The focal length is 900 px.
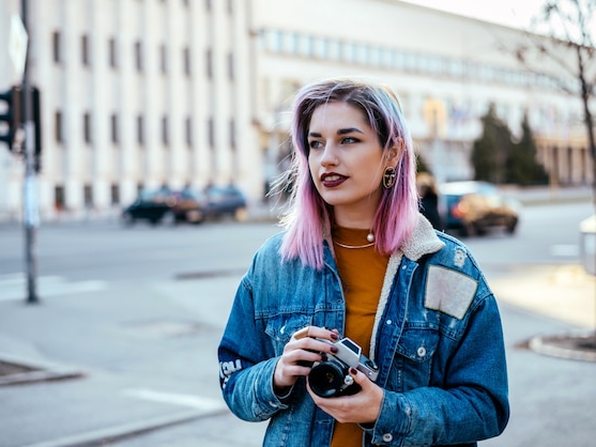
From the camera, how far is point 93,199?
53883mm

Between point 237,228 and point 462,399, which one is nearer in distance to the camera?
point 462,399

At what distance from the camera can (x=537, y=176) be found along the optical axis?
78.3 meters

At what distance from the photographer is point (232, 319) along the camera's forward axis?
2631 mm

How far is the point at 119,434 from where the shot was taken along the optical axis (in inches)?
253

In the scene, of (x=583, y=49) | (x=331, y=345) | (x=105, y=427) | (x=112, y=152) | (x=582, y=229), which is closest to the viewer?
(x=331, y=345)

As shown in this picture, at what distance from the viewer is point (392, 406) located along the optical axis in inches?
89.4

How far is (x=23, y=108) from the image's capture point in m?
14.6

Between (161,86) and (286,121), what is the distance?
5642cm

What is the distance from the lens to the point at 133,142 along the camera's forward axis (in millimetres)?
55909

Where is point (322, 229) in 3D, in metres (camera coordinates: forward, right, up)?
(2.56, 0.07, -0.02)

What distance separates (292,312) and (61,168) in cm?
5167

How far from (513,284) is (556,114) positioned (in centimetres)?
4458

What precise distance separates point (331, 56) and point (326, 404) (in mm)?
70280

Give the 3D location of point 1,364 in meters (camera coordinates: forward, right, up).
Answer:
(9.15, -3.01, -1.43)

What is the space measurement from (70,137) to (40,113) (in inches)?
1525

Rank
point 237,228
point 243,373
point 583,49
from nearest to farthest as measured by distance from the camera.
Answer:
point 243,373, point 583,49, point 237,228

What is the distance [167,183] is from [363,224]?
5603cm

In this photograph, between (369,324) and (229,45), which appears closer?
(369,324)

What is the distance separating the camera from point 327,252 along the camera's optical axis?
2499 millimetres

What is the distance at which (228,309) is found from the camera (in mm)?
13574

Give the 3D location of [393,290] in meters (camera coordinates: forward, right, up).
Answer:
(2.43, 0.26, -0.18)

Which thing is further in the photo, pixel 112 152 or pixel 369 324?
pixel 112 152
